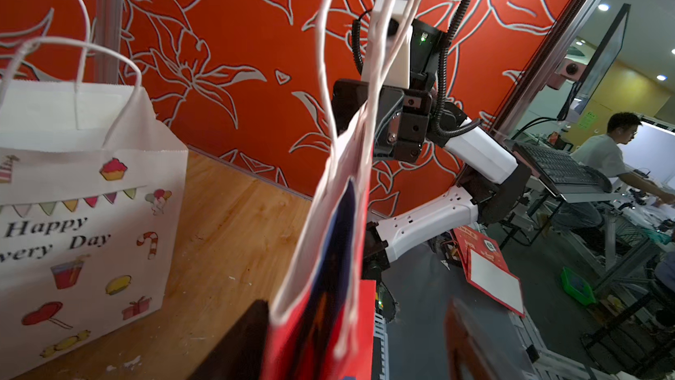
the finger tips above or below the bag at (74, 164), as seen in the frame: below
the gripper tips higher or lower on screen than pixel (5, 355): higher
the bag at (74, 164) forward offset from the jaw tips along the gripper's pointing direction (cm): 15.4
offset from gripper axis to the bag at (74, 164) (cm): left by 25.4, then down by 2.8
